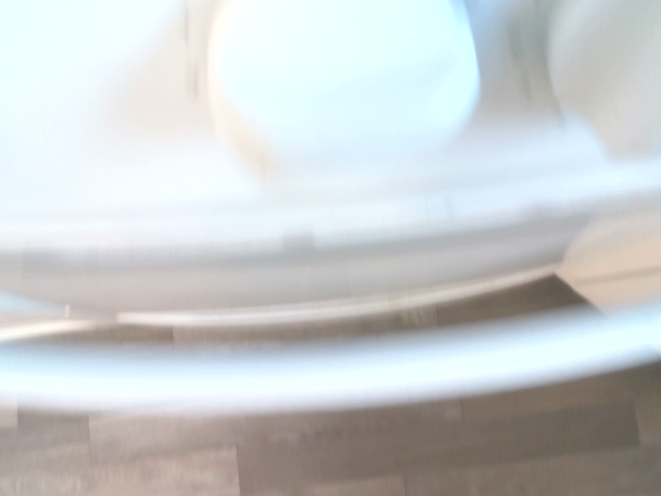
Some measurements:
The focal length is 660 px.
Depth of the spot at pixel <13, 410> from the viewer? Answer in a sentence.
The spot at pixel <13, 410> appears at a camera distance of 99.3 centimeters.
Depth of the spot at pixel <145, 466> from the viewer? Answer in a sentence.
The spot at pixel <145, 466> appears at a camera distance of 99.4 centimeters.
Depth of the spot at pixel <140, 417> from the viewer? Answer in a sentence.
The spot at pixel <140, 417> appears at a camera distance of 99.9 centimeters.
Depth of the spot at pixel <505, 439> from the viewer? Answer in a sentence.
The spot at pixel <505, 439> appears at a camera distance of 102.9 centimeters.
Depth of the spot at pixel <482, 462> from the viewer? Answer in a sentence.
The spot at pixel <482, 462> appears at a camera distance of 102.2 centimeters.
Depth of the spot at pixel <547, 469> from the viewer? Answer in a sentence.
The spot at pixel <547, 469> appears at a camera distance of 102.9 centimeters.
